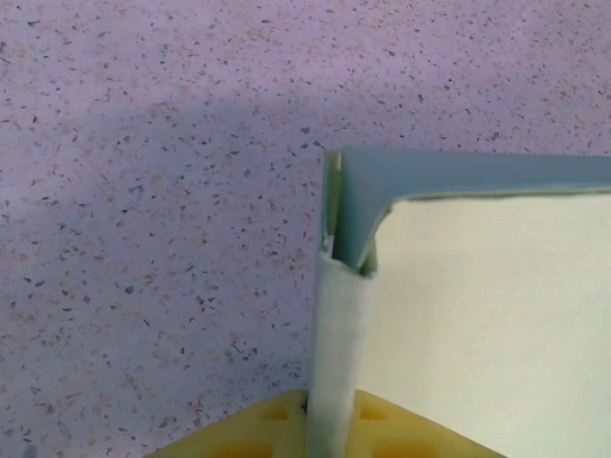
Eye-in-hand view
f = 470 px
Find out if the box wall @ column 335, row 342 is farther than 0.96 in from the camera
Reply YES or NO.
YES
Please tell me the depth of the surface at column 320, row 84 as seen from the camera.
~9.6 in
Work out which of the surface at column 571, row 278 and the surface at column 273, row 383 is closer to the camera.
The surface at column 571, row 278
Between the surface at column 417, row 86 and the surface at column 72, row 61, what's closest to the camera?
The surface at column 72, row 61
